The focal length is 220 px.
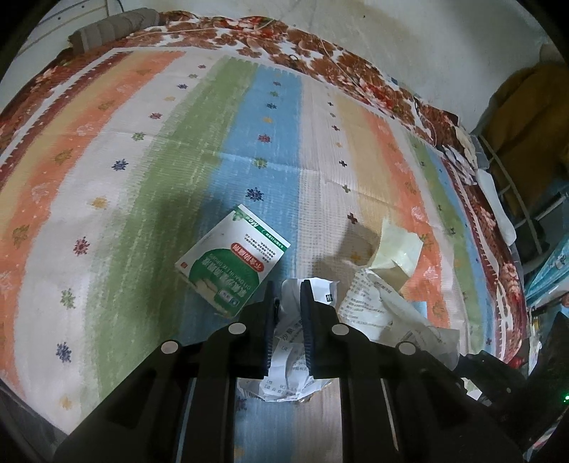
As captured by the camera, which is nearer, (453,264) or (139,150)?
(139,150)

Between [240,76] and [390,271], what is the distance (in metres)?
0.497

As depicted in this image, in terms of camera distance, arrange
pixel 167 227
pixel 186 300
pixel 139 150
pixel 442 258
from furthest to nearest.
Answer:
pixel 442 258
pixel 139 150
pixel 167 227
pixel 186 300

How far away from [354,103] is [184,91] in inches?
18.99

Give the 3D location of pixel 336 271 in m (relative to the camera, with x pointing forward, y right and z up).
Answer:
(0.260, 0.060, -0.044)

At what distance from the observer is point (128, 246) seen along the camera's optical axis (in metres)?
0.181

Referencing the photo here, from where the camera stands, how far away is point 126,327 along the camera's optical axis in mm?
148

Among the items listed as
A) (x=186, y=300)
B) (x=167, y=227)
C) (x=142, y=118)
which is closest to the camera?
(x=186, y=300)

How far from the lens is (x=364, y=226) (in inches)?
12.34

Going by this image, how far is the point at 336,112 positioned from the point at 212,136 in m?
0.325

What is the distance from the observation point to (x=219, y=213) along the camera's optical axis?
0.785 feet

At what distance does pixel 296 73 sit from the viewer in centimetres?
50.9

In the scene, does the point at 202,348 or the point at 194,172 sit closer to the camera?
the point at 202,348

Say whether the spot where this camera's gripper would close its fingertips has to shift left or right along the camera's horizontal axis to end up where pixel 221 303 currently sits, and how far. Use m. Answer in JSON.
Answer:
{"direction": "left", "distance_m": 0.056}

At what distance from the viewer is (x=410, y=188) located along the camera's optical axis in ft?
1.420

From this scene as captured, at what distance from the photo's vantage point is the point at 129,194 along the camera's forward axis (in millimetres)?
204

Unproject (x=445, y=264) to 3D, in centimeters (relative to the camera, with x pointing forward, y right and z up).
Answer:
(36.9, 33.0, -6.0)

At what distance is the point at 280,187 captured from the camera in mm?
288

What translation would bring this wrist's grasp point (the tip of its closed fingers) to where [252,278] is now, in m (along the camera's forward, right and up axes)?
(0.064, -0.032, -0.004)

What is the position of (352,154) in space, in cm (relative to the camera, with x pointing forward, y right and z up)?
(39.4, 12.7, 15.9)

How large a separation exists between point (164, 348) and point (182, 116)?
13.61 inches

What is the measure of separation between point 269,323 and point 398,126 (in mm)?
777

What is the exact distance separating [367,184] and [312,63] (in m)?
0.568

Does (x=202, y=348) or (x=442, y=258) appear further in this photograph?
(x=442, y=258)

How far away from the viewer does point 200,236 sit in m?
0.219

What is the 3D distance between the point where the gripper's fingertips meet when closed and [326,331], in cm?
5.3

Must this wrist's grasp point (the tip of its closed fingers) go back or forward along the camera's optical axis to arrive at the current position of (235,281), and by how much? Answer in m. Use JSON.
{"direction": "forward", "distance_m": 0.056}
